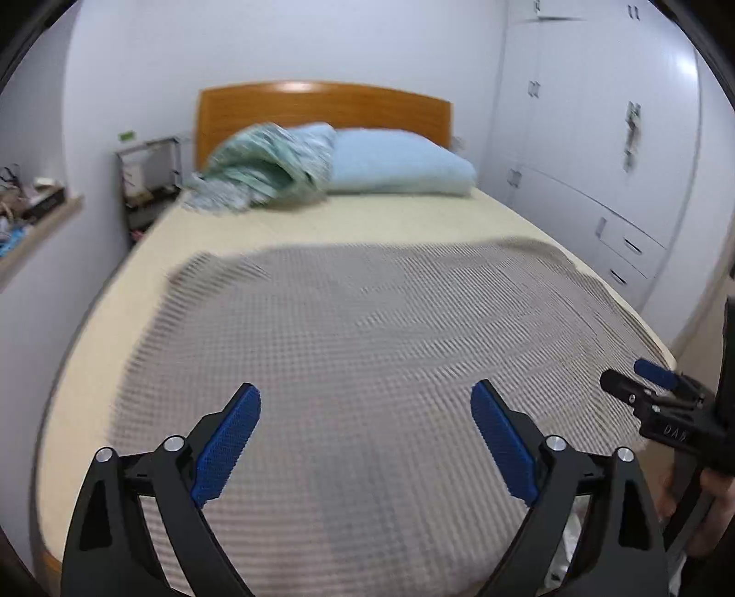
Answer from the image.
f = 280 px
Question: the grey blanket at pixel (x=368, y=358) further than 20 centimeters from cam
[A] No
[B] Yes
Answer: B

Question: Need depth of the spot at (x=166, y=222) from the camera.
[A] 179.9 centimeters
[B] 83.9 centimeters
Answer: B

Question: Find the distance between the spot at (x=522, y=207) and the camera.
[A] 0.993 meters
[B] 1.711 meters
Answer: B

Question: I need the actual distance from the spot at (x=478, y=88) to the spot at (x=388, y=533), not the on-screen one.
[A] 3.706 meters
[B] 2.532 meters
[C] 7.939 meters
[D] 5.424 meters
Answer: B

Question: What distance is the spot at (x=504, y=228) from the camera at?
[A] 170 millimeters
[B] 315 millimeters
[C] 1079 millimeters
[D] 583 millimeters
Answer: C

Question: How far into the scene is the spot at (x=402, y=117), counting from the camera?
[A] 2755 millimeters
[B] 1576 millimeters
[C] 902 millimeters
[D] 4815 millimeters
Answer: B

